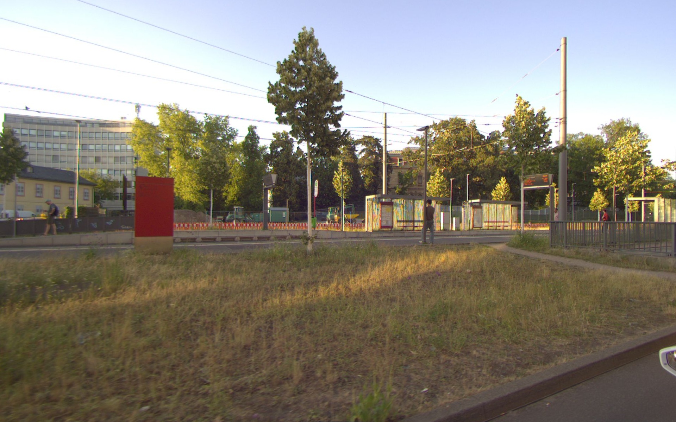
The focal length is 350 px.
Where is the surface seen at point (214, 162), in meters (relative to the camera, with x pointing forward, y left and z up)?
(21.89, 7.94, 3.12)

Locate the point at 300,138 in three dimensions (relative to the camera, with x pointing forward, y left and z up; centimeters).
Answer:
(971, 114, 204)

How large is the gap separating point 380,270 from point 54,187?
3512 inches

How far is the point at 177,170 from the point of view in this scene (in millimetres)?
53407

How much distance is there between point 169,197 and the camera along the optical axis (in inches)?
365

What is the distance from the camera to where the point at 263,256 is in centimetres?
883

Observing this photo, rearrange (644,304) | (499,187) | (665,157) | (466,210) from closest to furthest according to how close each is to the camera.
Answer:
1. (644,304)
2. (665,157)
3. (466,210)
4. (499,187)

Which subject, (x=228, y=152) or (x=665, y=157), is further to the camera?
(x=228, y=152)

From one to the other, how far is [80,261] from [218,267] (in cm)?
302

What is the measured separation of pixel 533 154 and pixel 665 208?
20.8 m

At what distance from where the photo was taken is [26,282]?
585cm

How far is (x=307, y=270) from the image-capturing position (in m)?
7.74

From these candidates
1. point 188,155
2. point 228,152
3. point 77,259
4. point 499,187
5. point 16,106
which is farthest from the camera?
point 228,152

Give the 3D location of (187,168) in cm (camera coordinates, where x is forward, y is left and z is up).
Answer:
(5348, 2356, 664)

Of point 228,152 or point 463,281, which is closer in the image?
point 463,281

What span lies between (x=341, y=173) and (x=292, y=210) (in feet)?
139

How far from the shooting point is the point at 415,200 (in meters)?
29.8

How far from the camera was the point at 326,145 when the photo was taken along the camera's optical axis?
987 centimetres

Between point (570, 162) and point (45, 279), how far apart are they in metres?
90.8

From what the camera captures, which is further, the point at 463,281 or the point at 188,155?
the point at 188,155

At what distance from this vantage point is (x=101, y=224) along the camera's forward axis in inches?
730

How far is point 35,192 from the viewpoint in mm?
68958

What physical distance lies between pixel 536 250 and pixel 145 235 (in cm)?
1297
